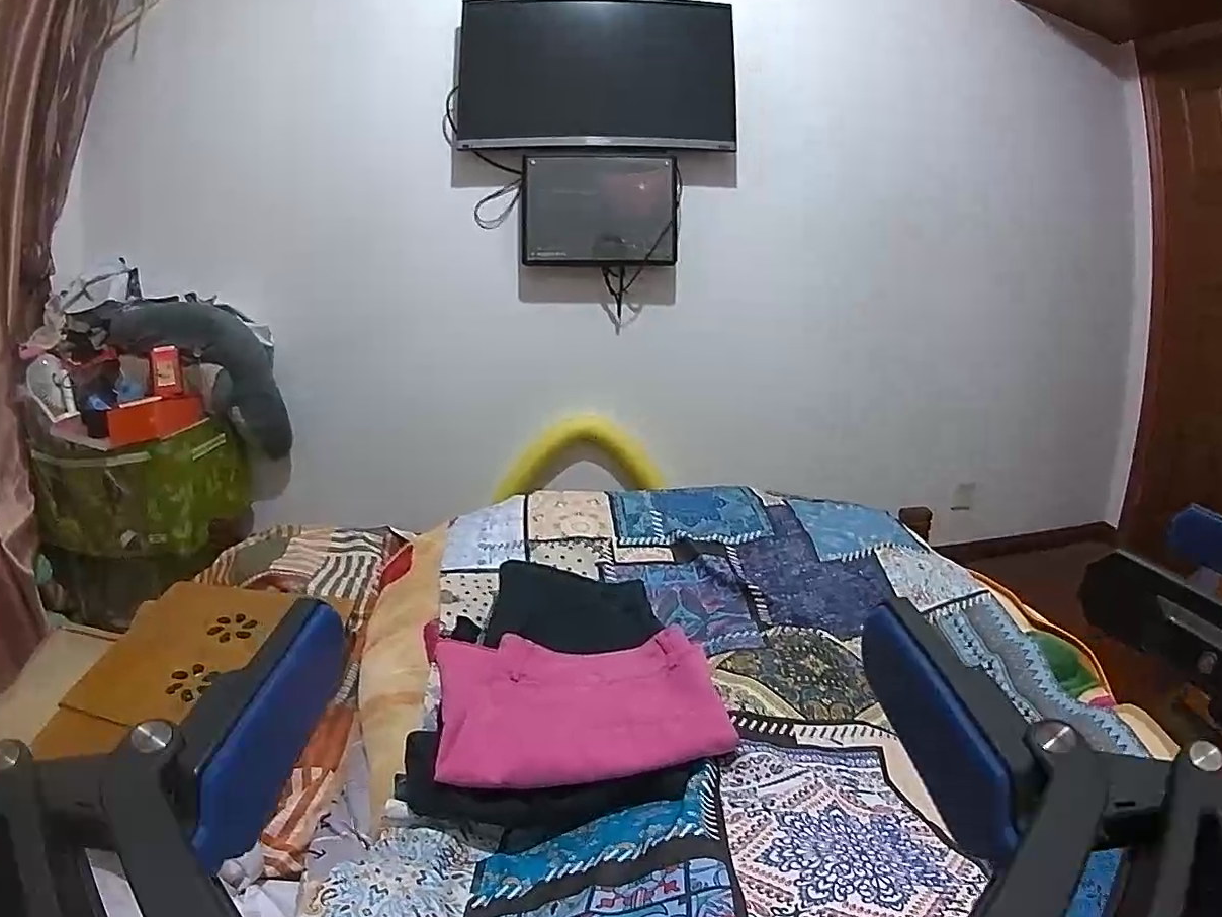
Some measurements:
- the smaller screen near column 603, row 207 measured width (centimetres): 38.3
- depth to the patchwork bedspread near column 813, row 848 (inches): 13.4
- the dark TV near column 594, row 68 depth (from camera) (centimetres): 142.0
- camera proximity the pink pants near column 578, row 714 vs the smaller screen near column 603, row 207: pink pants
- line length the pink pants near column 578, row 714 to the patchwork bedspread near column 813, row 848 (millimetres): 244
